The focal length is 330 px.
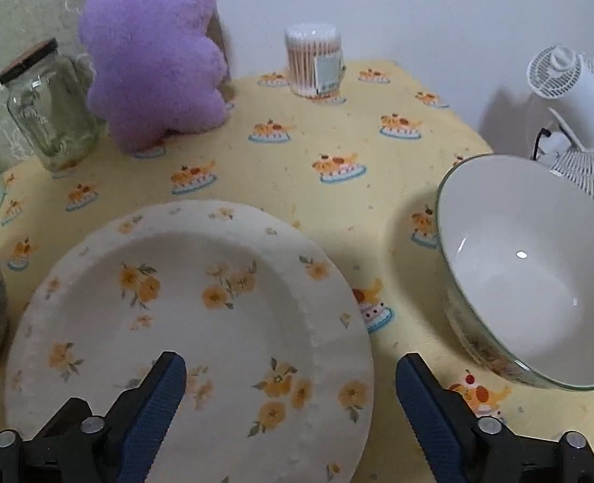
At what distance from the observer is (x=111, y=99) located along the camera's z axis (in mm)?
246

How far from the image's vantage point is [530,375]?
0.09 m

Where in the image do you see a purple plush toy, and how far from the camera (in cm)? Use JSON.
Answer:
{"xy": [156, 48], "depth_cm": 22.7}

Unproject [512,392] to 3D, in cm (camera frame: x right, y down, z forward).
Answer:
(12.0, 7.9, 14.0)

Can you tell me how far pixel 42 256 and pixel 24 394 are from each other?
0.459 ft

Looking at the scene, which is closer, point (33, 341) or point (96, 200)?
point (33, 341)

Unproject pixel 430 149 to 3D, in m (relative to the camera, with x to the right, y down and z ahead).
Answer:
(0.113, -0.080, 0.259)

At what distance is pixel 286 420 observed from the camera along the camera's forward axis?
12.8 cm

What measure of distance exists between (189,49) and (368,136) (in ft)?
0.57

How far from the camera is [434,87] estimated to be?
0.44 m

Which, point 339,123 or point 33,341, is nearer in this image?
point 33,341

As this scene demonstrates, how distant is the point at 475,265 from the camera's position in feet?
0.53

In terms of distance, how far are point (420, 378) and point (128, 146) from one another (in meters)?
0.31

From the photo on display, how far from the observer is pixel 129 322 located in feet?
0.57

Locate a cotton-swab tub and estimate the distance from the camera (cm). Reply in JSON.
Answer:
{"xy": [314, 61], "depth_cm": 28.9}

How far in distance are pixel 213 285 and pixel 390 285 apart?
0.333 ft

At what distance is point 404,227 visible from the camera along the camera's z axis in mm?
211

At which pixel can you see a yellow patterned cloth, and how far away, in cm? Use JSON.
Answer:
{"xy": [346, 145], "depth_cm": 26.6}

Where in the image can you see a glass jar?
(49, 110)

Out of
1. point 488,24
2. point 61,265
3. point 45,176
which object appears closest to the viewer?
point 61,265

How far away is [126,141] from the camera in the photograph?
27.9 cm
